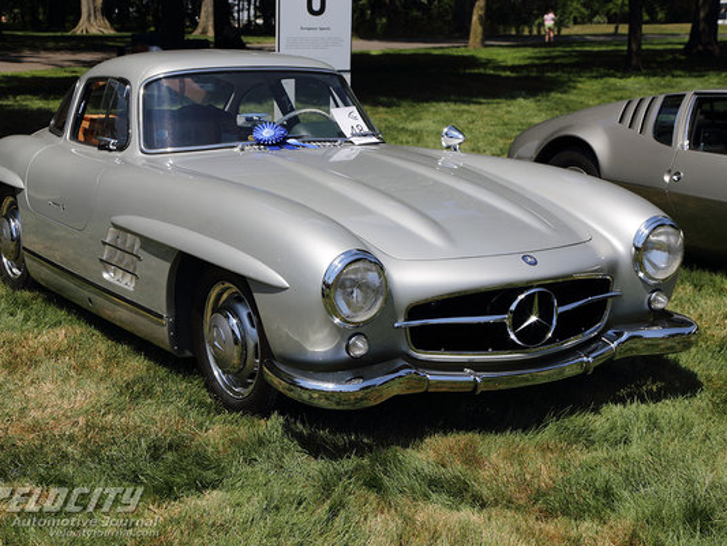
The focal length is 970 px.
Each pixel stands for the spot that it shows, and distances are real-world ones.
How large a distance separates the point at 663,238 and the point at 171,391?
7.27ft

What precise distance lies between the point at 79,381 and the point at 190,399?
23.3 inches

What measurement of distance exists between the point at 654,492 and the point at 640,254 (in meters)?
1.13

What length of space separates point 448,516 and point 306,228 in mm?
1110

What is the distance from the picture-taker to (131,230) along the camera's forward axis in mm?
4160

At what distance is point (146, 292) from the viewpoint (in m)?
4.14

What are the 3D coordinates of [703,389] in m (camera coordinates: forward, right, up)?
(4.35, 1.52, -0.52)

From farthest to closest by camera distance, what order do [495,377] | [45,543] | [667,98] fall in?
[667,98] → [495,377] → [45,543]

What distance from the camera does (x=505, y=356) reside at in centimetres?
365

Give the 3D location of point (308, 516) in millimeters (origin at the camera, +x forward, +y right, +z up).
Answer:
(3152, -178, -792)

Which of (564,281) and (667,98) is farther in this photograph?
(667,98)

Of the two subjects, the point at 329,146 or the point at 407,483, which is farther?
the point at 329,146

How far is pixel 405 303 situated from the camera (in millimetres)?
3476

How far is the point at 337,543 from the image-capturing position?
300 centimetres

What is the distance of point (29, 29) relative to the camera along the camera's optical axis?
37.5m

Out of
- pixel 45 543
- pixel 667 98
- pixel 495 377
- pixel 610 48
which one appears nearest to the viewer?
pixel 45 543

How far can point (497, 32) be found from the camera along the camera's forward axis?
4702 centimetres

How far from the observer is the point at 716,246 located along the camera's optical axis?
611 centimetres

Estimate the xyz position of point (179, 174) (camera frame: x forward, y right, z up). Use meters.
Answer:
(4.20, -0.80, 0.43)

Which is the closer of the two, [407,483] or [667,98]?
[407,483]

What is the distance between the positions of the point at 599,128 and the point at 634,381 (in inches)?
122

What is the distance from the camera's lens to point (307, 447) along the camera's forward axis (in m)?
3.65

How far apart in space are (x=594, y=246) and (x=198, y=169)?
1759 millimetres
